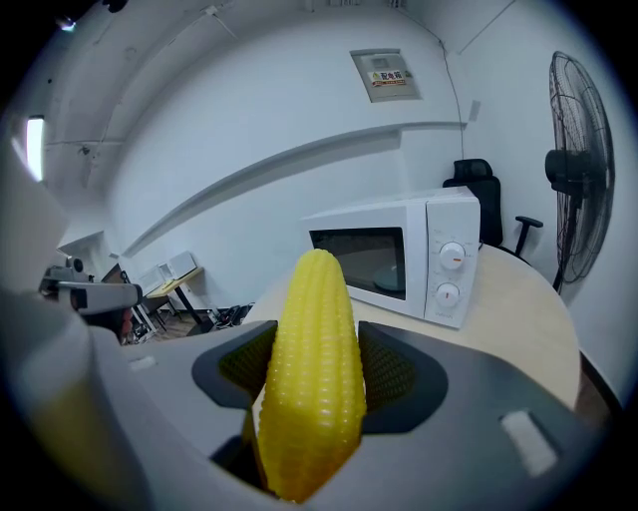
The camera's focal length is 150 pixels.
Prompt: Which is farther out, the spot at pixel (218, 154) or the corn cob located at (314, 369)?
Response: The spot at pixel (218, 154)

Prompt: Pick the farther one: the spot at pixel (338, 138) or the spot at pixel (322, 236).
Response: The spot at pixel (338, 138)

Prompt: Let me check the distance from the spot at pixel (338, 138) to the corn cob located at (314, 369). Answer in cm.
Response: Around 130.7 cm

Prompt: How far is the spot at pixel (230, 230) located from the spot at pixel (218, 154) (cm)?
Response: Around 73.9 cm

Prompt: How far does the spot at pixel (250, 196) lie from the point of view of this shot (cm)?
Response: Around 128.5 cm

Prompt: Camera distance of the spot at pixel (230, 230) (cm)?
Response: Around 142.3 cm

